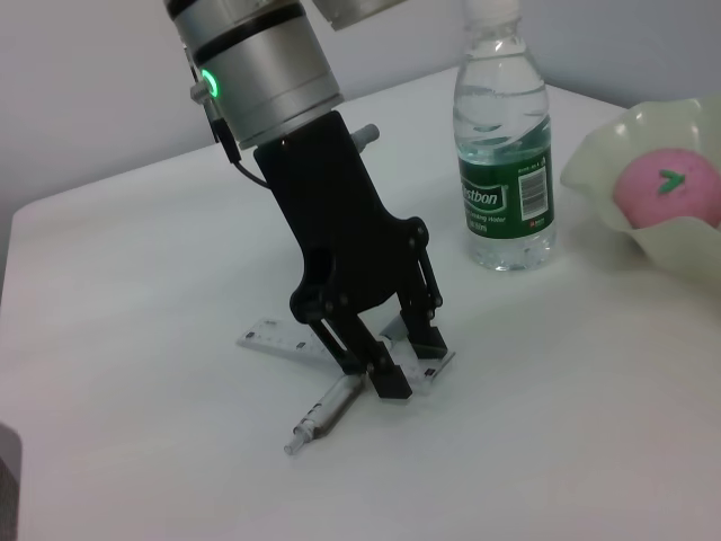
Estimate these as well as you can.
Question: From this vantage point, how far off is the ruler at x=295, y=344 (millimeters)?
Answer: Maybe 443 millimeters.

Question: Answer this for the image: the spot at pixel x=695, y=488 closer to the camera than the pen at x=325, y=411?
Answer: Yes.

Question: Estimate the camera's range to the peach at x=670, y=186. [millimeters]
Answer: 422 millimeters or so.

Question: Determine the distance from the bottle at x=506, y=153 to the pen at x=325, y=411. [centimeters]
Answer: It comes to 18.9 centimeters.

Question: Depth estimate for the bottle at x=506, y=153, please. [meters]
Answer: Roughly 0.417 meters from the viewpoint.

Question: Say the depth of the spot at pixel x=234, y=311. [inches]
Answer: It's roughly 19.5 inches from the lens.

